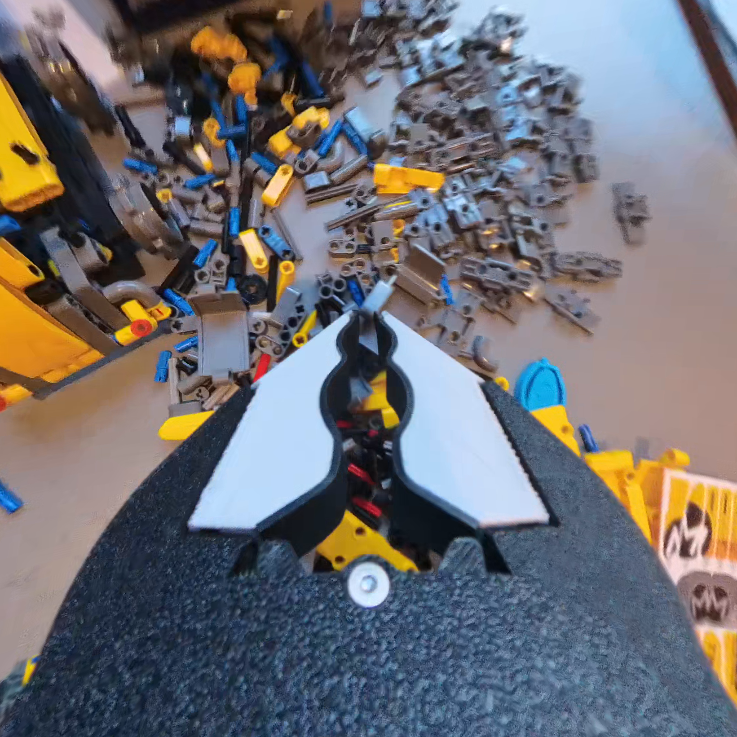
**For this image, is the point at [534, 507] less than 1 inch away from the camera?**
no

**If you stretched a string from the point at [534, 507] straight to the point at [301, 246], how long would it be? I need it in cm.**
17.3 centimeters

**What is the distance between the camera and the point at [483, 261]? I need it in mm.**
195 millimeters

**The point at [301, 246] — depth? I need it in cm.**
19.7 centimeters

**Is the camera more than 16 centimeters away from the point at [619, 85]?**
yes

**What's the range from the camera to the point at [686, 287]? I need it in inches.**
8.5 inches

